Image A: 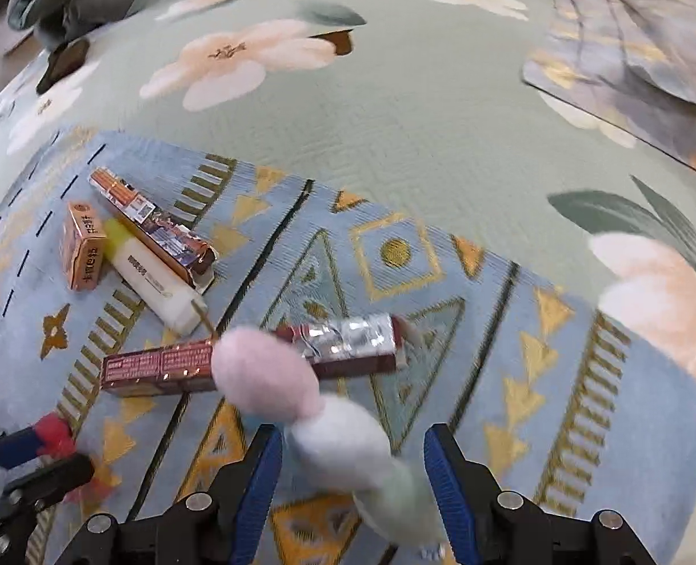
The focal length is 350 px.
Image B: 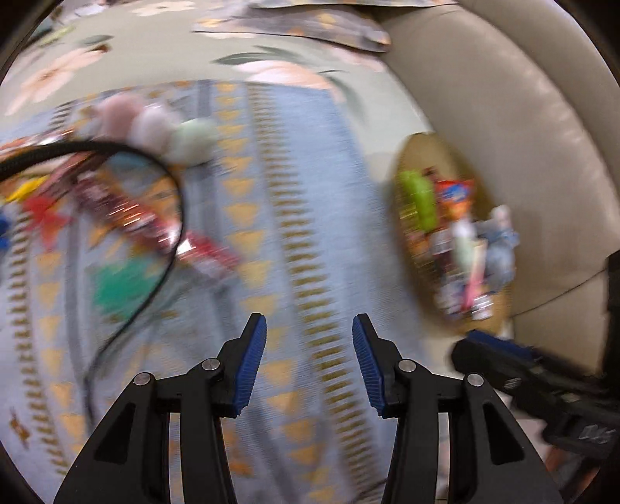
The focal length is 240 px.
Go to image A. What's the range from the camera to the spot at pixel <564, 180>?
Roughly 21.7cm.

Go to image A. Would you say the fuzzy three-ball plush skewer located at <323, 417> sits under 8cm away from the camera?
No.

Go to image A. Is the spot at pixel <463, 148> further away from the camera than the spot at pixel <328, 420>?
Yes.

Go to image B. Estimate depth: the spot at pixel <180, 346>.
Roughly 14.3cm.

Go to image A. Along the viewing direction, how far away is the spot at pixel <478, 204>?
Roughly 20.5cm.

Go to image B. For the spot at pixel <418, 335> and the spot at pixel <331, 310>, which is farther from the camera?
The spot at pixel <418, 335>.

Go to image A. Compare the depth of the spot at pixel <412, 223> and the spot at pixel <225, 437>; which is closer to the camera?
The spot at pixel <225, 437>.

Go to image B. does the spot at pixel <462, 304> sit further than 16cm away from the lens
Yes.

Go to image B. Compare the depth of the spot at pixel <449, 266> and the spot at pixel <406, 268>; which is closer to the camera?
The spot at pixel <449, 266>.

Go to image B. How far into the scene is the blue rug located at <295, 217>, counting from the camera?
Roughly 21.2cm.

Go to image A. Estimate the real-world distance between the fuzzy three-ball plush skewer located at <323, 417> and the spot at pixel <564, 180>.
Roughly 23.4cm.

